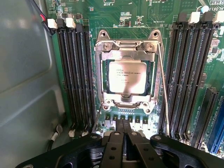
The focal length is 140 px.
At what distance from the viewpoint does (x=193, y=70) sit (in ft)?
0.49

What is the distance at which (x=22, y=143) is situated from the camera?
13.7 cm

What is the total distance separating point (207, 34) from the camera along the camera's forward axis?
0.431ft

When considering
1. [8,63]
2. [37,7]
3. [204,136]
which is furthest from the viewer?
[204,136]

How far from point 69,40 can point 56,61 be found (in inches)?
1.36

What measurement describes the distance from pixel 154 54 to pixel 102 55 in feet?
0.19

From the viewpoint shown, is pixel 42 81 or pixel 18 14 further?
pixel 42 81

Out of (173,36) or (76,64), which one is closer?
(173,36)

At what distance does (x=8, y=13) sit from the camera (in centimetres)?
11.1

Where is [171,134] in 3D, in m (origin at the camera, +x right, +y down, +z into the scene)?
(0.081, 0.067, 0.184)

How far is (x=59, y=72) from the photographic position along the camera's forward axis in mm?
181

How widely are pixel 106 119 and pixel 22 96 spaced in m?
0.11

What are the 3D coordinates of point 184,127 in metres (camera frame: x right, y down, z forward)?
(0.095, 0.055, 0.180)

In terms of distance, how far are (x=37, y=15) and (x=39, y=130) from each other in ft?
0.42

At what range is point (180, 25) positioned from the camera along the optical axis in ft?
0.40

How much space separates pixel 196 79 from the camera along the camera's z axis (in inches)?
5.99

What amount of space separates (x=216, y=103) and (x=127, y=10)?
0.15 metres

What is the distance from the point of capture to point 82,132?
20.0 centimetres

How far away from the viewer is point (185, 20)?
11.8 cm

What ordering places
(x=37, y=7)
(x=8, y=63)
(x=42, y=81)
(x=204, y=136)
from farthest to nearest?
(x=204, y=136)
(x=42, y=81)
(x=37, y=7)
(x=8, y=63)

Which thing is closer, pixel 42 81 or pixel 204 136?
pixel 42 81

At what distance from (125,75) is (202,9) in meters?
0.09

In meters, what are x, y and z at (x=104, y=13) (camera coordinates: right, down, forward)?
(-0.007, -0.076, 0.144)
